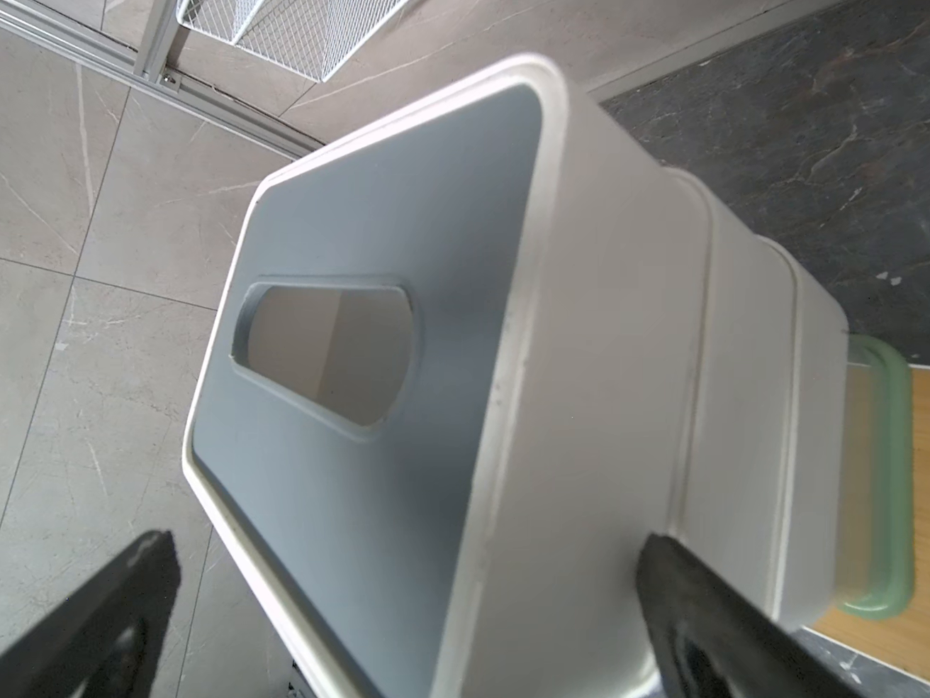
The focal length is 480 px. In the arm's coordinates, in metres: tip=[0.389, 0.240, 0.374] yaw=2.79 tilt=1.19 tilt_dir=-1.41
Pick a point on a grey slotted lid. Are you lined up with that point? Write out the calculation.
Grey slotted lid: pixel (368, 448)
Spot straight below the gripper: (417, 556)
Offset right in the image: about -0.017 m
Offset up in the image: about 0.021 m
Image right, in the arm's axes = (cos(yaw), sin(yaw)) = (cos(2.79), sin(2.79)) = (-0.939, 0.344)
Image up, in the arm's axes = (-sin(yaw), cos(yaw)) = (-0.344, -0.939)
Move = offset right * image right + offset up * image up = -0.017 * (-0.939, 0.344) + 0.021 * (-0.344, -0.939) = (0.009, -0.026) m
New position = tip + move = (0.389, 0.240) + (0.009, -0.026) = (0.398, 0.214) m
Distance to move = sqrt(0.009^2 + (-0.026)^2) = 0.028 m
Lined up (within 0.02 m)? 0.028 >= 0.02, so no
